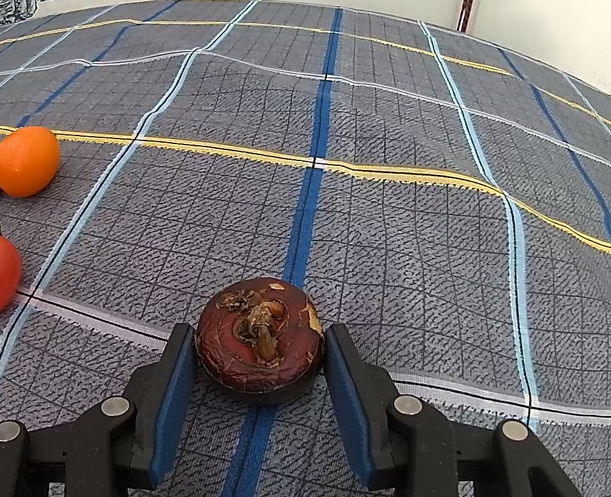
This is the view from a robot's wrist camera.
**Question:** Camera-to-point (413, 364) range?
[A] 4 centimetres [B] 13 centimetres [C] 23 centimetres [D] 7 centimetres
**Answer:** B

**Question:** Point (67, 411) vs point (114, 281): is the first one nearer the camera?
[A] Yes [B] No
**Answer:** A

**Question:** Check whether the distance from the camera to point (105, 344) exceeds 20 centimetres.
[A] Yes [B] No
**Answer:** B

**Question:** As seen in the photo, which lies farther from the camera: the brown-maroon fruit at pixel (260, 338) or point (184, 6)?
[A] point (184, 6) [B] the brown-maroon fruit at pixel (260, 338)
**Answer:** A

**Question:** What is the distance between the camera and point (183, 20)?
[A] 15 centimetres [B] 33 centimetres
**Answer:** B

**Question:** What is the true 3D distance from the brown-maroon fruit at pixel (260, 338) to point (183, 20)?
[A] 74 centimetres [B] 19 centimetres [C] 37 centimetres [D] 149 centimetres
**Answer:** C

**Question:** Along the viewing direction, how far away is point (492, 398)?
[A] 20 centimetres [B] 12 centimetres
**Answer:** B

